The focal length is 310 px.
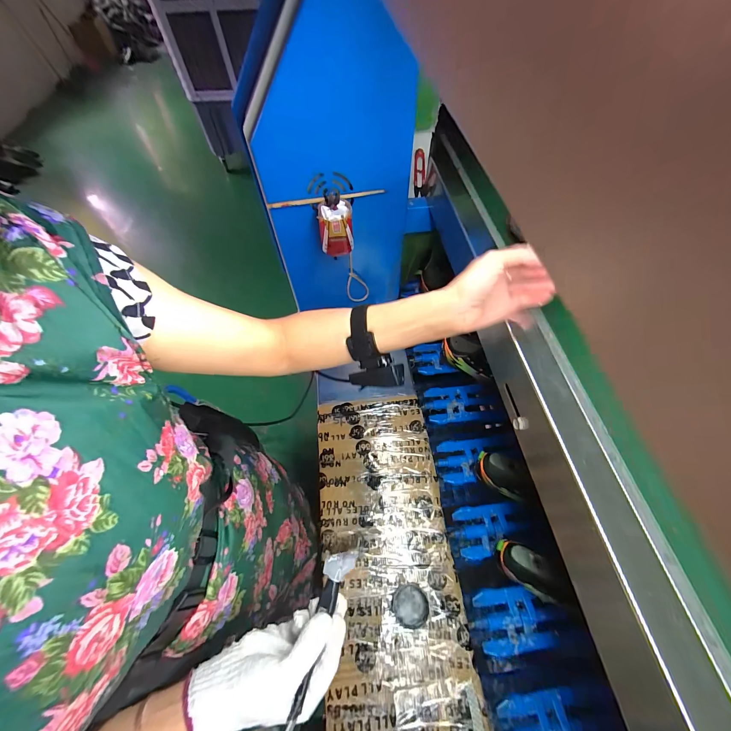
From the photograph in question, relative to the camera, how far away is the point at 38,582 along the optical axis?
156 mm

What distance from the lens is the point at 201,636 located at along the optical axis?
0.33 metres

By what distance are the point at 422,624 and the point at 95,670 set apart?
1.562 ft

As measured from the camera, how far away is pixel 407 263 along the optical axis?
0.94m

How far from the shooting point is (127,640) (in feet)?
0.70

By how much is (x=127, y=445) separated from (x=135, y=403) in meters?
0.03

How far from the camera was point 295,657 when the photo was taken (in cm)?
30.2

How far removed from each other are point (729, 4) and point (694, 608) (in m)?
0.72

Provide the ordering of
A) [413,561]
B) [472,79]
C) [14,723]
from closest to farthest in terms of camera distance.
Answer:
1. [14,723]
2. [472,79]
3. [413,561]

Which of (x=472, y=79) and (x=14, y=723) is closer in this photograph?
(x=14, y=723)

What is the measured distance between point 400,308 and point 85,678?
1.220 ft

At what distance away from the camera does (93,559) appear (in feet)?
0.58

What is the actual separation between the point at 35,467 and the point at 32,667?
0.331 feet

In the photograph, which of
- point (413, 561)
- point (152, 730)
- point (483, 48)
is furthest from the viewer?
point (413, 561)

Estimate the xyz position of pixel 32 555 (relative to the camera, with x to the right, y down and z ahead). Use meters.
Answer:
(-0.167, 0.095, 0.155)

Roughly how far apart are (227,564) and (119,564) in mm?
190

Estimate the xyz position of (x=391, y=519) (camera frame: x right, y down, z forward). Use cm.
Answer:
(5.0, 30.0, 60.3)

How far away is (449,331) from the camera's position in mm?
353

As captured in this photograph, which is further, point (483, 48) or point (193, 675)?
point (483, 48)

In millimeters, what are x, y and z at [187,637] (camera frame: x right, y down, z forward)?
(-180, 276, 314)

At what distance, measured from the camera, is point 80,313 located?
17.6 cm

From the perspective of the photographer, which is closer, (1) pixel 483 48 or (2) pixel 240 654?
(2) pixel 240 654

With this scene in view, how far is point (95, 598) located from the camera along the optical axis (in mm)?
180
